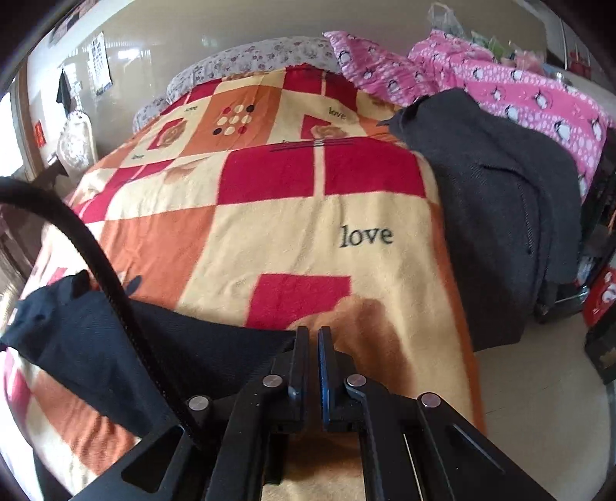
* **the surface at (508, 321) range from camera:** 30.4 centimeters
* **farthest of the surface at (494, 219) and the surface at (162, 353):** the surface at (494, 219)
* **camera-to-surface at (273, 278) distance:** 22.1 centimeters
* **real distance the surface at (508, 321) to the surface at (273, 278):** 40.0 centimeters
